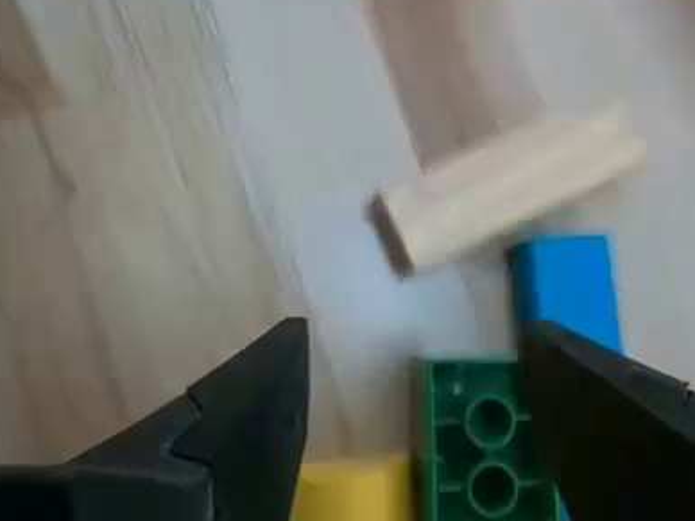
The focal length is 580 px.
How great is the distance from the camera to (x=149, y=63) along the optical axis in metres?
0.161

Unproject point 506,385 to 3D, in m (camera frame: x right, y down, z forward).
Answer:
(0.039, 0.031, 0.143)

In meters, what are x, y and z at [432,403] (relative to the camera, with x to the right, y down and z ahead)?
(0.021, 0.035, 0.141)

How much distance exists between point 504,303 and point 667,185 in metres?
0.065

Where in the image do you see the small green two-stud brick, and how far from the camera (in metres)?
(477, 459), 0.139 metres

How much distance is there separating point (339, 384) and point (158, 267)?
58mm

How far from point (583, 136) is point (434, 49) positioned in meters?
0.050

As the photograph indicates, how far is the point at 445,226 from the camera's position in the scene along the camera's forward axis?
0.150 m

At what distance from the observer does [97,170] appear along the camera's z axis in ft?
0.515

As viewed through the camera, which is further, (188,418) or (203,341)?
(203,341)

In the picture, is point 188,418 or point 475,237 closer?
point 188,418

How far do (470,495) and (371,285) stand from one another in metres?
0.059

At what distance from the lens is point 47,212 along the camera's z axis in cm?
15.5

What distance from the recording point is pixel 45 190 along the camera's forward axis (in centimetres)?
15.5

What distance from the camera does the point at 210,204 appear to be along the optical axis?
159 millimetres

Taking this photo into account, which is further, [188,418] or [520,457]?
[520,457]

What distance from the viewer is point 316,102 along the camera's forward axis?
165 mm

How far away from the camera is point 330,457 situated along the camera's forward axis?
156mm
